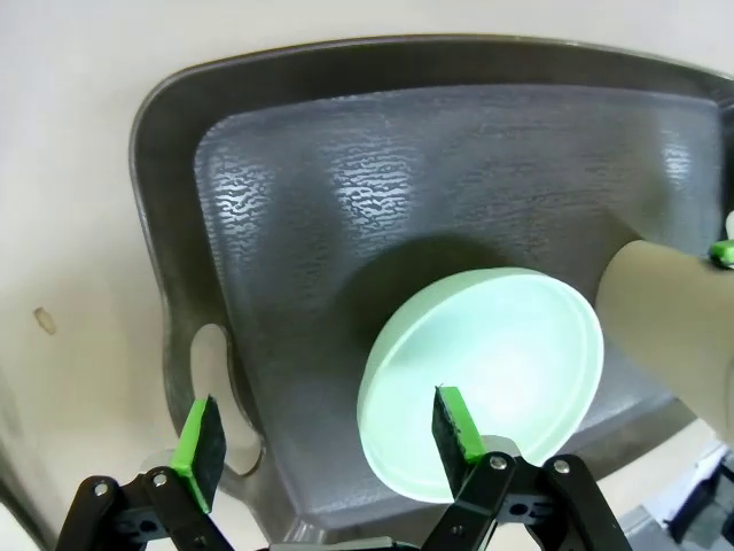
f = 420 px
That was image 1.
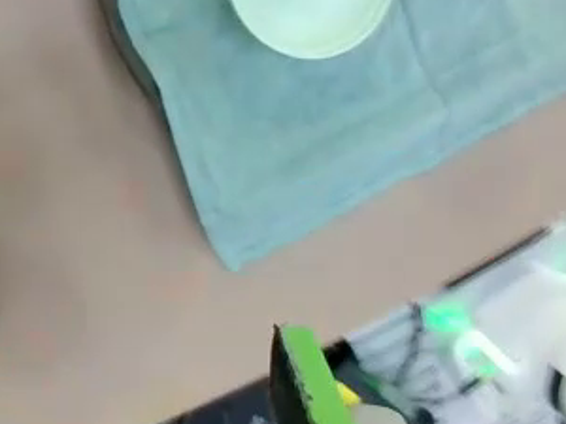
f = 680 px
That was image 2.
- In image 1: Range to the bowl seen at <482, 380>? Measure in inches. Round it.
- About 7 in
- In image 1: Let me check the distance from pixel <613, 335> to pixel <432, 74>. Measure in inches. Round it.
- About 7 in
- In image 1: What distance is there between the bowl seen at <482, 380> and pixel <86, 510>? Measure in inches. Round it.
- About 6 in
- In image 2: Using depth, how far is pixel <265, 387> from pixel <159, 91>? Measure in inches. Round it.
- About 16 in
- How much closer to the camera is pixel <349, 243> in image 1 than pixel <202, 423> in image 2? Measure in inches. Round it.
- 21 in
